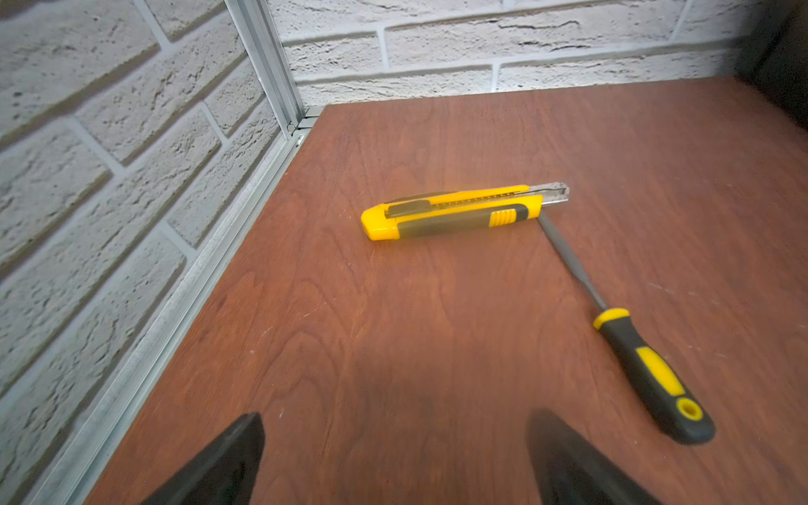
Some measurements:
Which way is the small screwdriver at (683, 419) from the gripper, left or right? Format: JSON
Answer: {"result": "right"}
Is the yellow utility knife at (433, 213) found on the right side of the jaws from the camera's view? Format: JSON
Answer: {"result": true}
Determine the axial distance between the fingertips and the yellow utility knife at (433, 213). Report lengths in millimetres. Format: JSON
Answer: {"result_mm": 146}
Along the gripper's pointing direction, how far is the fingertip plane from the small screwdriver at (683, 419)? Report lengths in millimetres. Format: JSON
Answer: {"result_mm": 16}
